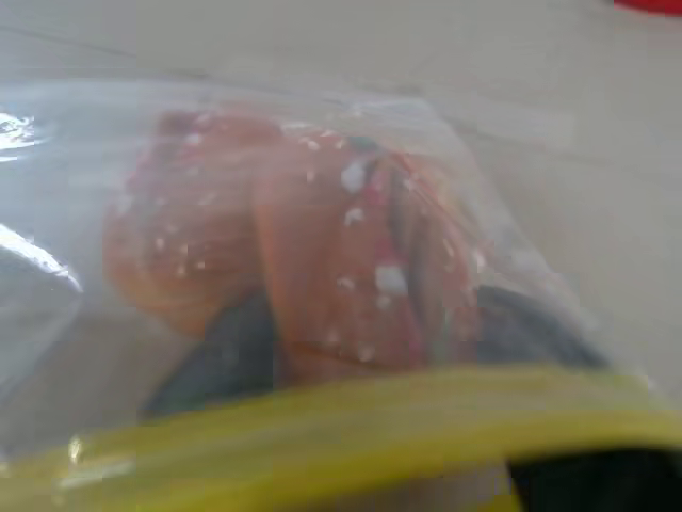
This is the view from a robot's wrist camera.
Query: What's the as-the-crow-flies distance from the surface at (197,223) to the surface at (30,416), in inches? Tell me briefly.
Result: Close to 2.9 inches.
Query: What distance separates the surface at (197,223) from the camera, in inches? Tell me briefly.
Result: 5.6 inches or so.
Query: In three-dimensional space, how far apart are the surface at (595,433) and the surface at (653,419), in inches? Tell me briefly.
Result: Roughly 0.8 inches in a straight line.
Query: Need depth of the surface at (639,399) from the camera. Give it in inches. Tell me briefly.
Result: About 4.2 inches from the camera.
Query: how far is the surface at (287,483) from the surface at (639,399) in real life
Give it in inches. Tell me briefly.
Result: About 3.9 inches, straight-line.
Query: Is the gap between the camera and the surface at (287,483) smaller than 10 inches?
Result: yes
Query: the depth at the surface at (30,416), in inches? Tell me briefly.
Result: Estimated at 4.4 inches.
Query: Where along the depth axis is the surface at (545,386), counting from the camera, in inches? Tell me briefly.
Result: Looks like 4.4 inches.
